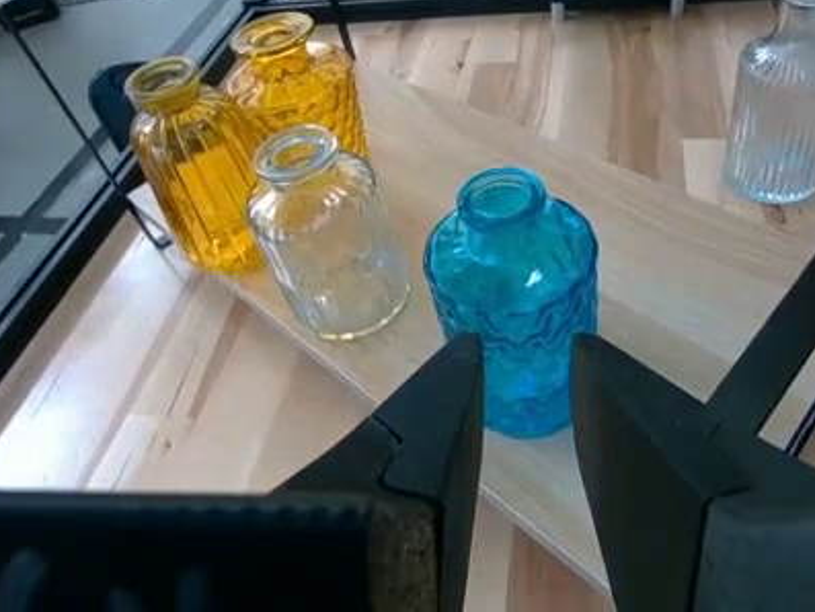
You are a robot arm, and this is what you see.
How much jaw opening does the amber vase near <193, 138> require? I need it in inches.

2.4

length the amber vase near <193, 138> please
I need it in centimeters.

11.6

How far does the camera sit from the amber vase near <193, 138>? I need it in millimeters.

325

